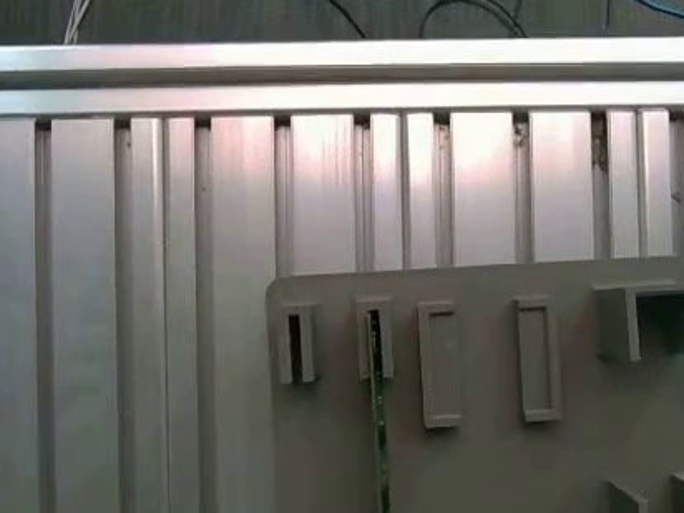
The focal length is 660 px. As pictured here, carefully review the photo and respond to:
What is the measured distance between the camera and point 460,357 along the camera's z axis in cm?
31.2

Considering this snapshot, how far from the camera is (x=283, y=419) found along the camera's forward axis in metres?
0.317

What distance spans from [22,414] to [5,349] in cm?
3.3

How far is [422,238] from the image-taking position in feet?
1.072

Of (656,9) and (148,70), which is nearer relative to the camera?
(148,70)

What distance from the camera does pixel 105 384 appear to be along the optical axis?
33.0cm

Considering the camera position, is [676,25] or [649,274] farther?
[676,25]

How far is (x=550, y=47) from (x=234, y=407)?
0.782 feet

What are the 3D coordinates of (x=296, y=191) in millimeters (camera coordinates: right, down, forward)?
(-22, -32, 333)

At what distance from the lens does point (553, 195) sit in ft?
1.063

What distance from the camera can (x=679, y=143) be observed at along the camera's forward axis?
1.069 feet

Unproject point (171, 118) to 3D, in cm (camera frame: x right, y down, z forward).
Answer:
(-8.4, -6.8, 34.0)

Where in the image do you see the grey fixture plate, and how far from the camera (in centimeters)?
[563, 492], 30.5 centimeters

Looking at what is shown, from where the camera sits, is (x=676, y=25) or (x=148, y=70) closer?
(x=148, y=70)

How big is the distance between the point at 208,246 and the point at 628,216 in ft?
0.692

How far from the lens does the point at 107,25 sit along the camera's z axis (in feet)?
4.017

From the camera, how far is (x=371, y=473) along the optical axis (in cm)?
31.1

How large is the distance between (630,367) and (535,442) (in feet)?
0.194
